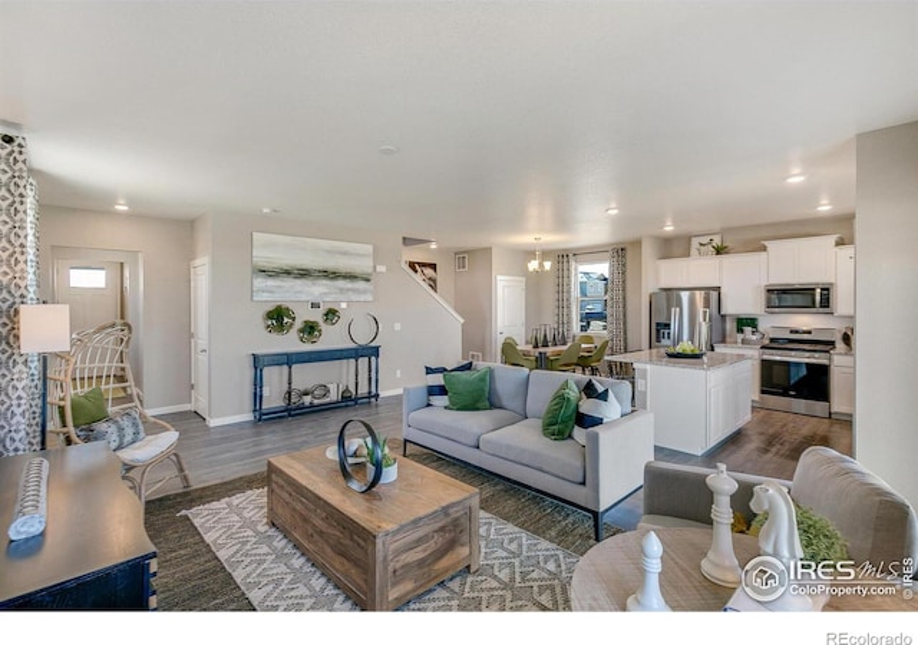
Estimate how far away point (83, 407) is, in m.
3.148
